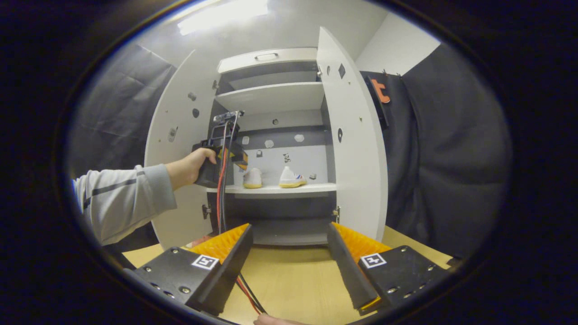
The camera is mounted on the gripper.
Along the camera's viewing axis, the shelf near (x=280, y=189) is 458 mm out.
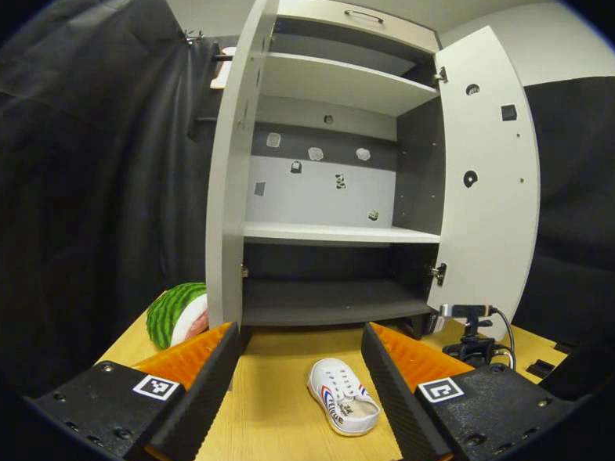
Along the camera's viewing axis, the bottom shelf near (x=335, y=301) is 566 mm out.
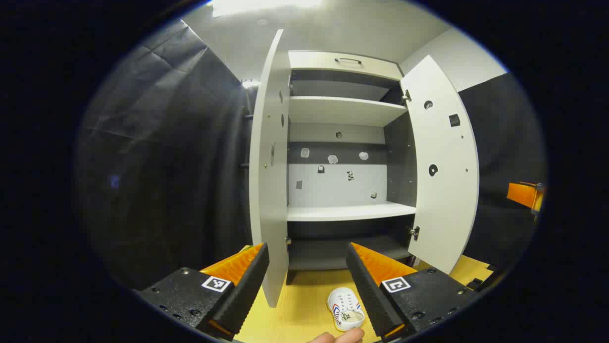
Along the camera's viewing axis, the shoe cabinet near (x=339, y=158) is 717 mm out.
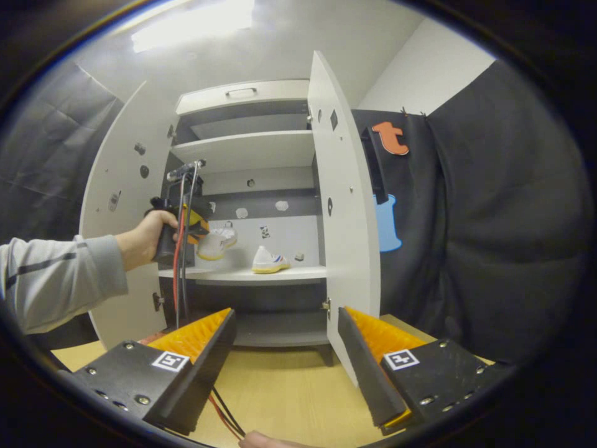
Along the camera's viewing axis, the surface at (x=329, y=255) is 430 mm out.
